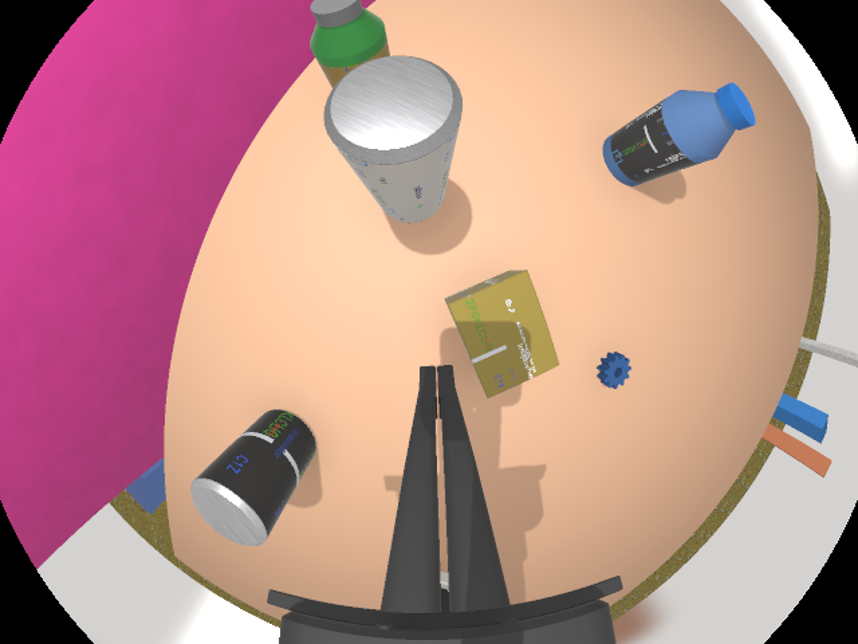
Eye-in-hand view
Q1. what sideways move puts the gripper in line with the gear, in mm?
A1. Right: 160 millimeters

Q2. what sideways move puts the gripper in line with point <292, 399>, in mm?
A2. Left: 131 millimeters

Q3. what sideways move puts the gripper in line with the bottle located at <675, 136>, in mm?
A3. Right: 164 millimeters

